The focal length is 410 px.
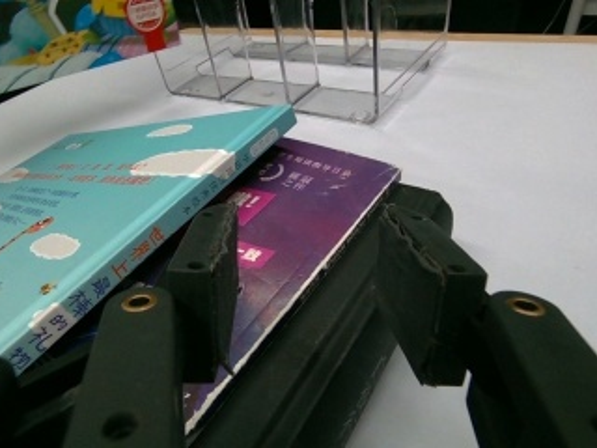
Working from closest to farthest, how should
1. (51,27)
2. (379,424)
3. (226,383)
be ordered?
(226,383) → (379,424) → (51,27)

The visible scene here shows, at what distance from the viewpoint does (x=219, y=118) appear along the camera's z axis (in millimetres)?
217

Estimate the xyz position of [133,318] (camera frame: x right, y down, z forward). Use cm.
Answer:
(-2.7, 1.6, 6.5)

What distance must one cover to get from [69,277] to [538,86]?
0.337 m

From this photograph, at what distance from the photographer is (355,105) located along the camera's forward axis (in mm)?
329

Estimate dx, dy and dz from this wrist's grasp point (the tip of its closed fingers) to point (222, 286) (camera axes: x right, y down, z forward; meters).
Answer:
(-0.017, 0.006, -0.032)

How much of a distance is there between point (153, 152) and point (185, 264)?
15.6 centimetres

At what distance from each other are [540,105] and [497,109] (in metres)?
0.027

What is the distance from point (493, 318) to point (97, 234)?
0.137 metres

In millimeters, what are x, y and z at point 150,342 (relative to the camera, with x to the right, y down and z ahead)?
(-22, 18, 60)

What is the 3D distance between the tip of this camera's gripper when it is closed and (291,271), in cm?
3.6

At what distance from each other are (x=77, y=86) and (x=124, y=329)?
52.5cm

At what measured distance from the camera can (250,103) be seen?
36.6 cm

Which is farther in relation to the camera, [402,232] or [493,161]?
[493,161]

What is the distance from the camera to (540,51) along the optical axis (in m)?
0.358

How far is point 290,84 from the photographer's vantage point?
33.8cm

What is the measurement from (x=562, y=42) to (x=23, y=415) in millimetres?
462

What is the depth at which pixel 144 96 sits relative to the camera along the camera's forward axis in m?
0.430

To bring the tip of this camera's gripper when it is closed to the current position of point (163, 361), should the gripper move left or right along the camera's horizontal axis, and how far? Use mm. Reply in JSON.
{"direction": "left", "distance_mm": 21}

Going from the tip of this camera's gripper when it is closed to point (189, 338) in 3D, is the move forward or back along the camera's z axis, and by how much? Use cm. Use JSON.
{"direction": "back", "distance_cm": 3.9}

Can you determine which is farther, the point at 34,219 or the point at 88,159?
the point at 88,159

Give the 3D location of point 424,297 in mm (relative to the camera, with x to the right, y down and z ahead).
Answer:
(25, 14, 81)

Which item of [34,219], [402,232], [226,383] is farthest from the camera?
[34,219]

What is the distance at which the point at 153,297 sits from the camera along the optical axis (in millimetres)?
71

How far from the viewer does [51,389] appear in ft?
0.207

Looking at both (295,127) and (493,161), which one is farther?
(295,127)

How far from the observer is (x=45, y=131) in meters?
0.399
